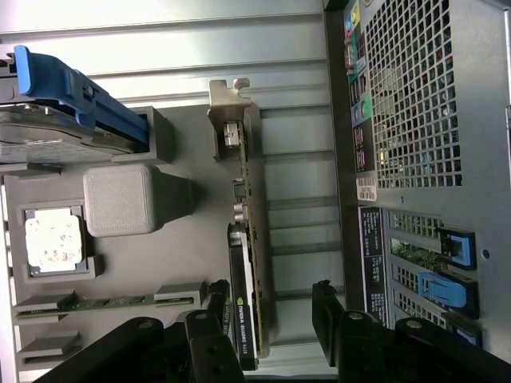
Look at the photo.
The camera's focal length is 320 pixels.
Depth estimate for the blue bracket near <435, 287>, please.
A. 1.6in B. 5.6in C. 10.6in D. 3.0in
B
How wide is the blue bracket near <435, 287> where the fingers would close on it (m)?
0.011m.
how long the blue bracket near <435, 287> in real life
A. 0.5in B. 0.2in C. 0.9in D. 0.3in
C
